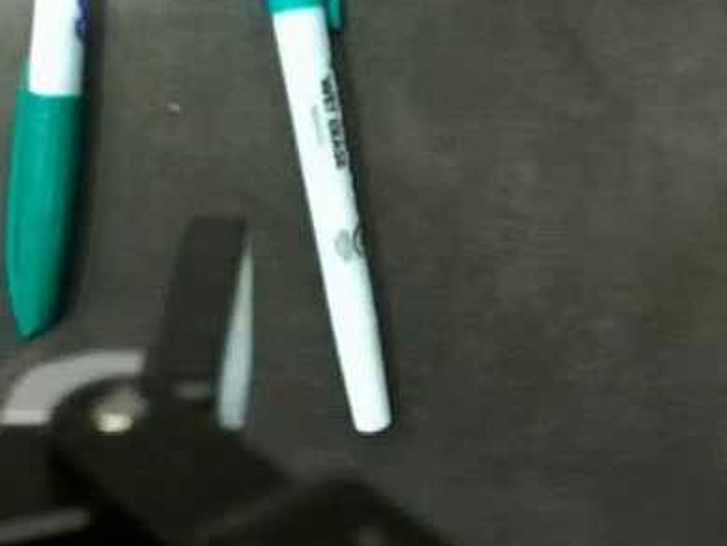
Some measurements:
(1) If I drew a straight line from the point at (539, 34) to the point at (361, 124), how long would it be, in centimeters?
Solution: 4.1 cm
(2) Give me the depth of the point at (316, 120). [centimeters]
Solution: 27.6 cm
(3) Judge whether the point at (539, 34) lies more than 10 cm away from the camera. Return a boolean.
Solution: true
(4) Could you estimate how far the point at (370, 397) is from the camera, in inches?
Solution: 11.6 in
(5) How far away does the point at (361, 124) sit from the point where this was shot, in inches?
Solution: 11.1 in
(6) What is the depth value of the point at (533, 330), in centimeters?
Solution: 29.4 cm
